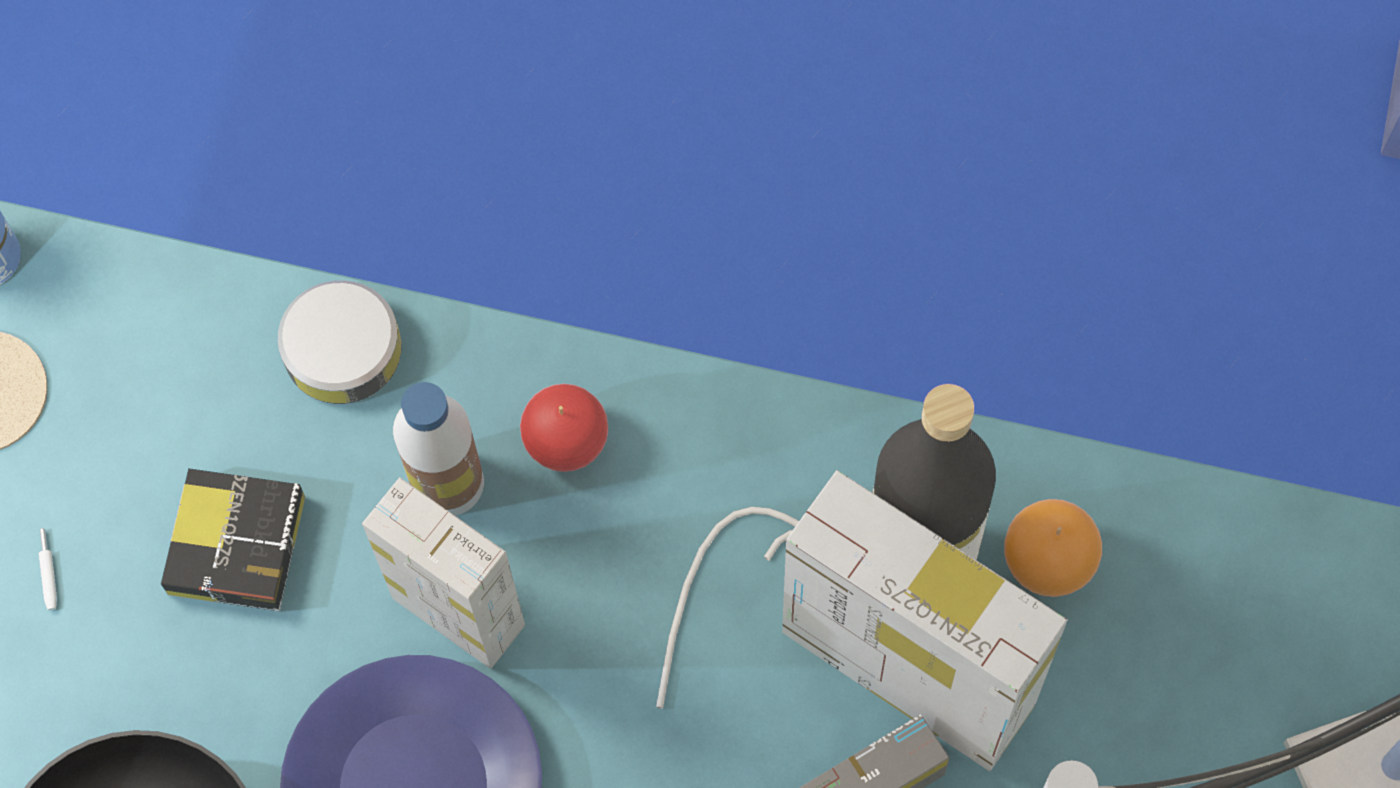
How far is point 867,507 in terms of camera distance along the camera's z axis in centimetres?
169.0

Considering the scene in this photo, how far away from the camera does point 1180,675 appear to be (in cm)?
185.7

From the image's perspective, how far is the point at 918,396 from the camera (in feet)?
9.12

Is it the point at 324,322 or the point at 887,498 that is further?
the point at 324,322

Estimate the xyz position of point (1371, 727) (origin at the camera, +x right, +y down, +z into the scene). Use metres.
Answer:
(0.404, 0.201, 1.632)

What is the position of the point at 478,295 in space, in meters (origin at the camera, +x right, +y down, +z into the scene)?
(-0.231, -0.103, 2.830)

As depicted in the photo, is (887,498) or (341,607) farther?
(341,607)

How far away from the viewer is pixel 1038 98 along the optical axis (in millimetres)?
2905

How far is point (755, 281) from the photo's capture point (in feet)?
9.29

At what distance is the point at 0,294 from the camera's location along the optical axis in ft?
6.48

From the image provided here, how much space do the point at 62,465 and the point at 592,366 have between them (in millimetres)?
383

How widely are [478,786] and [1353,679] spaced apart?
1.972ft

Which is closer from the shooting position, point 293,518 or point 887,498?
point 887,498

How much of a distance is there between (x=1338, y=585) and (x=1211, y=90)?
44.45 inches

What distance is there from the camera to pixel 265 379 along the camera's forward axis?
6.391 ft

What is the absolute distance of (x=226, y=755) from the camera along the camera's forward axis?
184.7cm

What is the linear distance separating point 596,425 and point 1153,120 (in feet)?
3.93

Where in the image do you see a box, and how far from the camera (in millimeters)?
(445,572), 1721 millimeters
